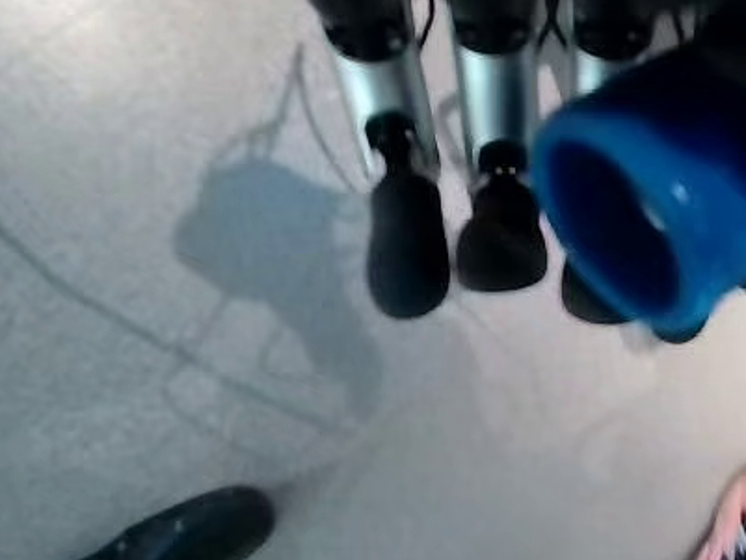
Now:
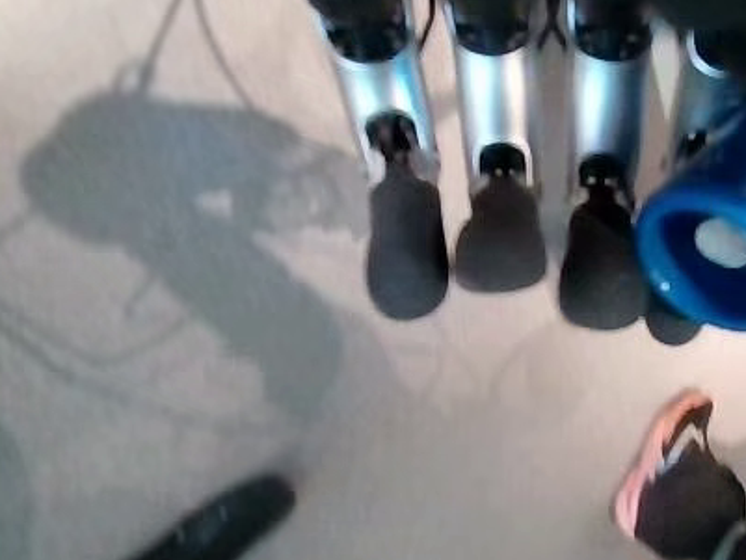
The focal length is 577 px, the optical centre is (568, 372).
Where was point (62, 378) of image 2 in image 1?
[8, 327]
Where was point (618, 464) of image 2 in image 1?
[684, 532]
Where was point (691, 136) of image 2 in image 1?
moved
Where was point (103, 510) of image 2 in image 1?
[38, 500]
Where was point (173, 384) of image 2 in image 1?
[144, 354]
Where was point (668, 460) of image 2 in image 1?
out of view
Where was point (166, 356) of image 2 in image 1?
[140, 319]
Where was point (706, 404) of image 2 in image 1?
out of view
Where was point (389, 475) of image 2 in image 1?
[400, 506]
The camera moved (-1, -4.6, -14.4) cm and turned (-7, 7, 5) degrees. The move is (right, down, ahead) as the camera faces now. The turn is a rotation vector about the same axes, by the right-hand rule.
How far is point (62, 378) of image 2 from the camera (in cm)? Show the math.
Same point in image 1: (8, 327)
Lens distortion: small
Corrected for the turn = (8, 327) rotated by (7, -7, -5) degrees = (-163, 304)
Parallax in x = -163 - 62 = -225 px
Pixels from centre = -163 - 568 = -731 px
Depth = (focal length * move right - pixels from centre * move ahead) / parallax = (577 * (-1) - (-731) * (-14.4)) / (-225) = (-577 - 10526.4) / (-225) = -11103.4 / (-225) = 49.3 cm
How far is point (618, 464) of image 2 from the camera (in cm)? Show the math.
Same point in image 1: (684, 532)
Lens distortion: small
Corrected for the turn = (684, 532) rotated by (7, -7, -5) degrees = (620, 449)
Parallax in y = 449 - 464 = -15 px
Pixels from centre = 449 - 372 = 77 px
Depth = (focal length * move down - pixels from centre * move ahead) / parallax = (577 * (-4.6) - 77 * (-14.4)) / (-15) = (-2654.2 - (-1108.8)) / (-15) = -1545.4 / (-15) = 103.0 cm
